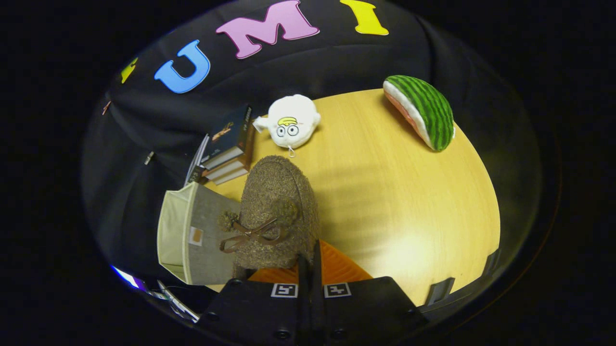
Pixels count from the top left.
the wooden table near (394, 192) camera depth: 11.8 inches
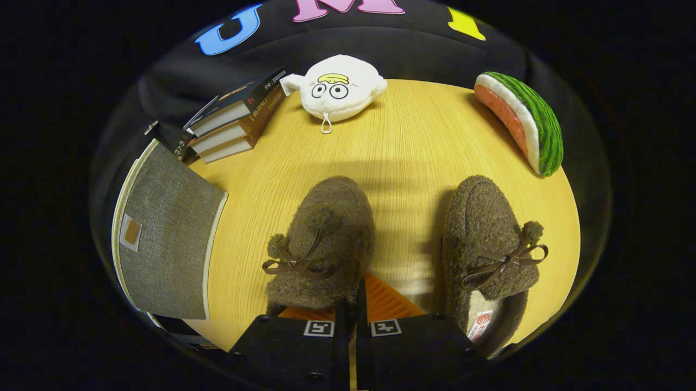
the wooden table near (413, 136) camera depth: 9.9 inches
